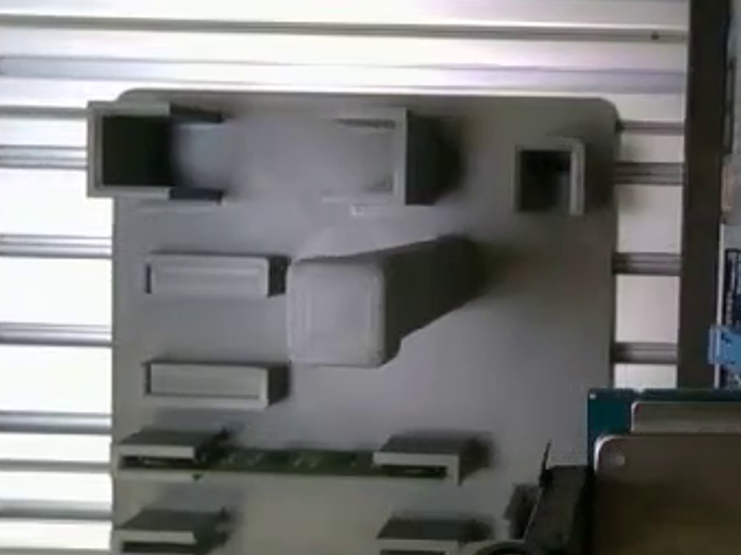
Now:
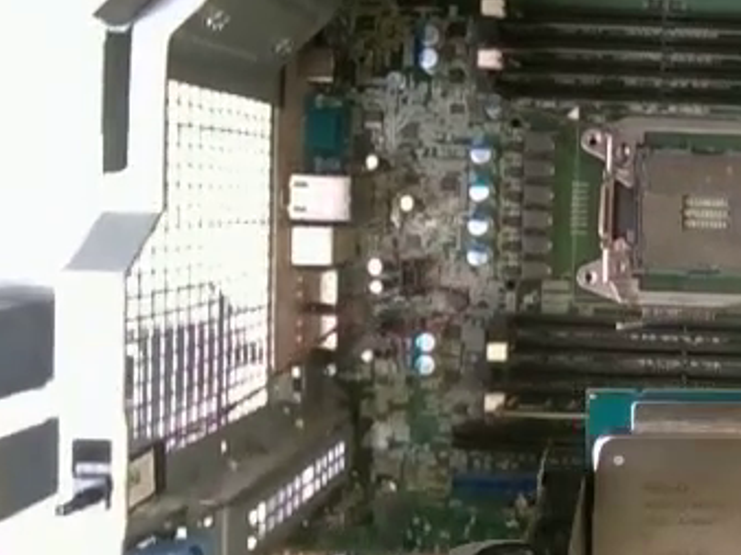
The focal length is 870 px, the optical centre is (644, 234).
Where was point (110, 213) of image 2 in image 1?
out of view
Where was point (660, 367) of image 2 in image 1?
out of view
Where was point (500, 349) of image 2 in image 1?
out of view
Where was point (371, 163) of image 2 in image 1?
out of view
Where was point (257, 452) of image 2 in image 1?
out of view
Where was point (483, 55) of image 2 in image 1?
out of view
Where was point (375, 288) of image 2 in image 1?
out of view
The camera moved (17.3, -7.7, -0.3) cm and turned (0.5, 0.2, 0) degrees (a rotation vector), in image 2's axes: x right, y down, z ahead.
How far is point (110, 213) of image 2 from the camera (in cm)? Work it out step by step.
Same point in image 1: out of view, so can't triangulate
Depth by eye ~ 21.9 cm
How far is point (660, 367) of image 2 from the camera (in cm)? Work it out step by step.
Same point in image 1: out of view, so can't triangulate
Depth by eye ~ 35.6 cm
